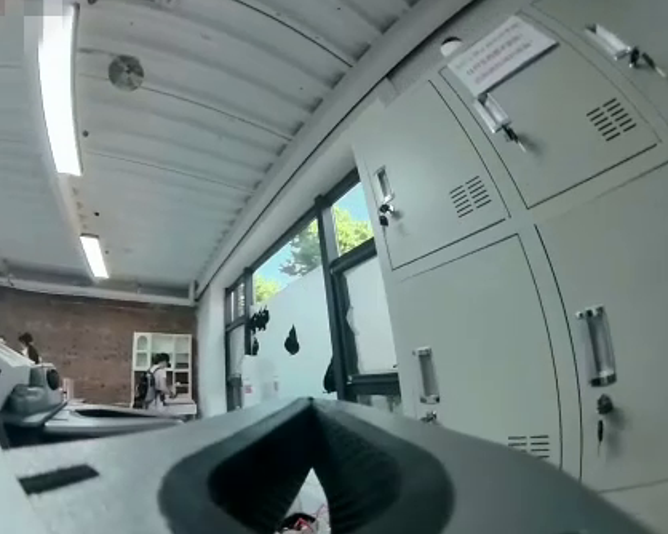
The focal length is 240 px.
### distance from camera to the spot at (508,255)?
Around 0.36 m

### Could you estimate how far the spot at (377,349) is from the camera?
Around 1.40 m

### Quick one: depth of the spot at (189,83)?
Around 1.20 m

### Could you estimate how far the spot at (392,235) is from the camera?
Around 0.55 m

### How far is the spot at (200,263) from me, looking through this camera?
Around 3.38 m

### Is it more than 5 m from the camera to the spot at (221,330)? Return a boolean.
False

### I'd like the distance from the camera to the spot at (227,402).
Around 3.07 m

### Please compute the straight-line distance between the spot at (227,402) and the spot at (392,235).
Around 3.67 m

